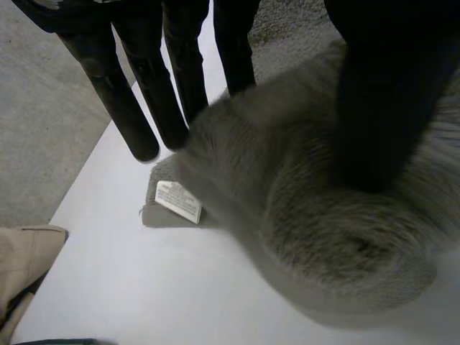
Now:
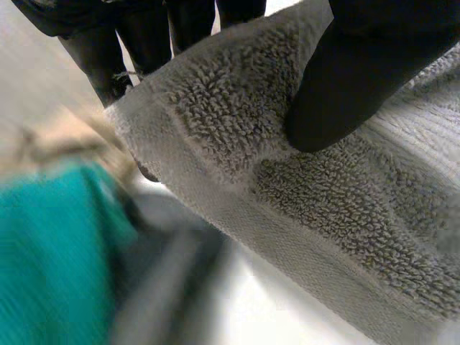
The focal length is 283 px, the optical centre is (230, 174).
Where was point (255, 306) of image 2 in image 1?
out of view
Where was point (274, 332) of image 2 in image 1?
out of view
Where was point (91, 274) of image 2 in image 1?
out of view
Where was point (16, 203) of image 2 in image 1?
out of view
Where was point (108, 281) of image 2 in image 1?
out of view
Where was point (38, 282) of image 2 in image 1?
out of view
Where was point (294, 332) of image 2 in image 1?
out of view
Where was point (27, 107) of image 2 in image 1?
out of view
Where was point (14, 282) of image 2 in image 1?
out of view
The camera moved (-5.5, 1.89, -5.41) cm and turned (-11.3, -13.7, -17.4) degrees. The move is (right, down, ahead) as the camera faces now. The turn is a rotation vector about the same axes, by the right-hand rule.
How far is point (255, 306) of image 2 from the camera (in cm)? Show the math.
In image 1: out of view, so can't triangulate
Depth ≈ 21.4 cm
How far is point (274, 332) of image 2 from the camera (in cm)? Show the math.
In image 1: out of view, so can't triangulate
Depth ≈ 19.3 cm
